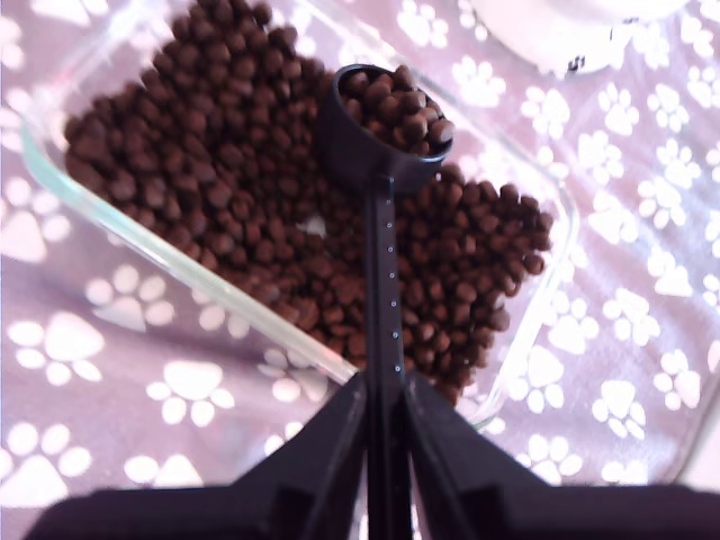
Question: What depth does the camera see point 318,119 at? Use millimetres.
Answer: 169 millimetres

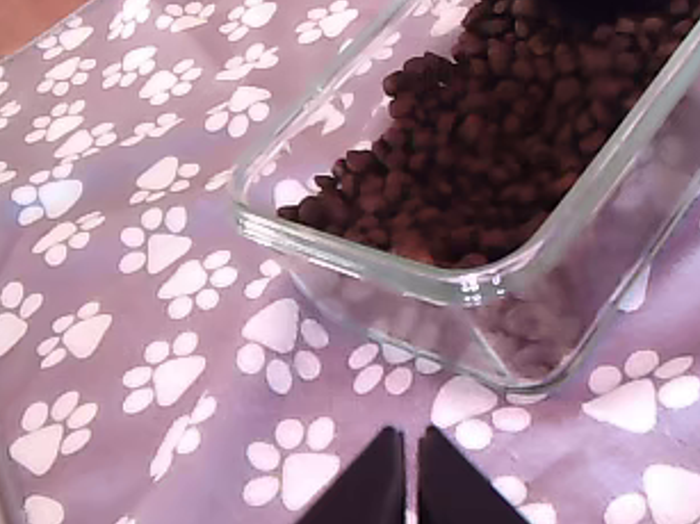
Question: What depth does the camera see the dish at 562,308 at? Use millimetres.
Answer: 268 millimetres

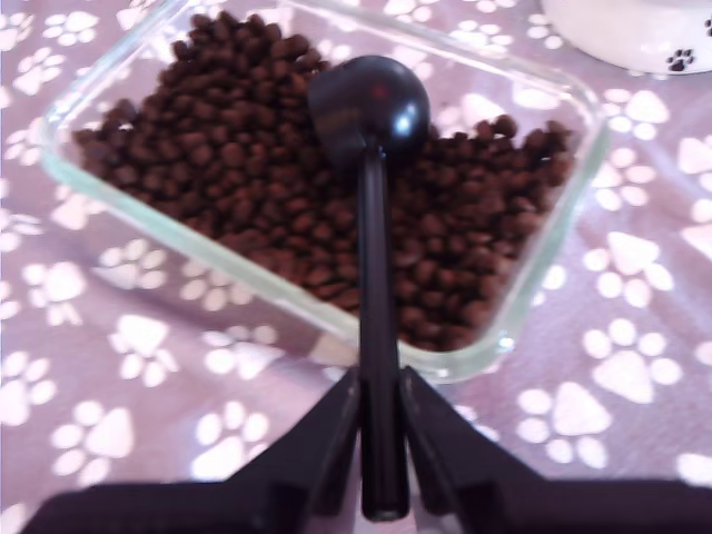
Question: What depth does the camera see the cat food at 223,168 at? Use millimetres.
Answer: 199 millimetres

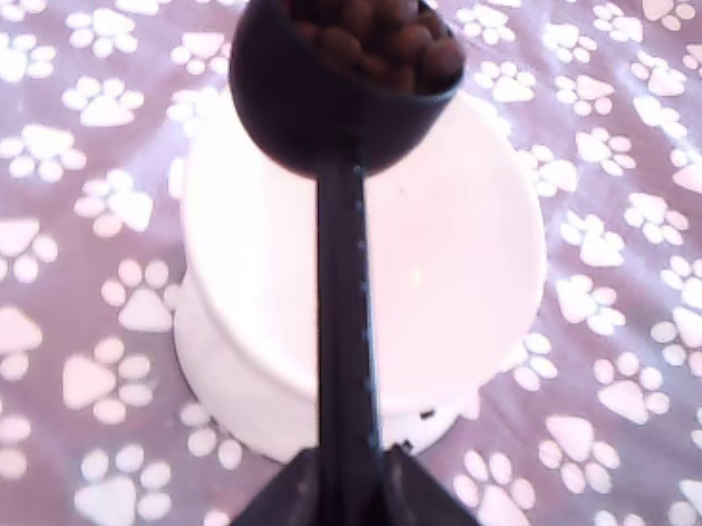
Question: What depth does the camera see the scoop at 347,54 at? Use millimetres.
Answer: 167 millimetres

